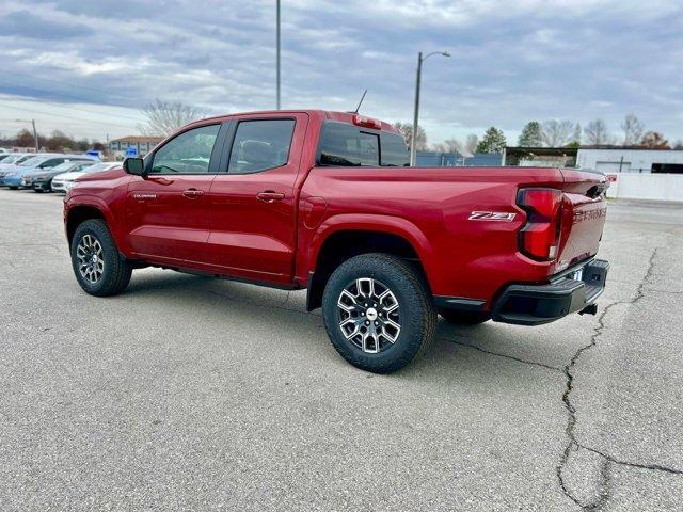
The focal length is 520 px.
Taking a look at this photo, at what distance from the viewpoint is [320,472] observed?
253 centimetres

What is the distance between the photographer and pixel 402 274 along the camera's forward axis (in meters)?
3.51

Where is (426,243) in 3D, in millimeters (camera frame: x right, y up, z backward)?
(551, 80, -3375)

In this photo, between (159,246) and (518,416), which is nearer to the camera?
(518,416)

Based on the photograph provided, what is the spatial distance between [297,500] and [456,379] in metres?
1.70

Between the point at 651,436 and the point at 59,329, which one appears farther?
the point at 59,329

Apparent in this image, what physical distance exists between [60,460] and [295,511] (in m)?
1.24

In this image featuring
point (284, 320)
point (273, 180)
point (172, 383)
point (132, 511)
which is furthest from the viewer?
point (284, 320)

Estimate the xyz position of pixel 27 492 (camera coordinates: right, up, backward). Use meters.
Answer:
(-1.41, -1.06, -2.32)

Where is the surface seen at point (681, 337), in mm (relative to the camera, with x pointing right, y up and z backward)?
(3089, -742, -4719)

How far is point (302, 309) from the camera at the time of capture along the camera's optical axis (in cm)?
543

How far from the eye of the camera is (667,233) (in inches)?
537

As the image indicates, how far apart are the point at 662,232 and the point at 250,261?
43.8ft

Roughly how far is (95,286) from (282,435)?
3.66 metres

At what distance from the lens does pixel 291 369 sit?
379 cm

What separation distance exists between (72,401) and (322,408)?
60.6 inches

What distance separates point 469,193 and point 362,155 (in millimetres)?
1620

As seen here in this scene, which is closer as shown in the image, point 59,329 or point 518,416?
point 518,416

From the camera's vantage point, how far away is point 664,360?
4.14m

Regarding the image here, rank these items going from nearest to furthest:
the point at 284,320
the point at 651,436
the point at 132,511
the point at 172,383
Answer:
the point at 132,511 → the point at 651,436 → the point at 172,383 → the point at 284,320

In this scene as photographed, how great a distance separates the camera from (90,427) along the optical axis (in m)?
2.89

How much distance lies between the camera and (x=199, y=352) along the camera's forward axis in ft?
13.4

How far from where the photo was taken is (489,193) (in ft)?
10.2
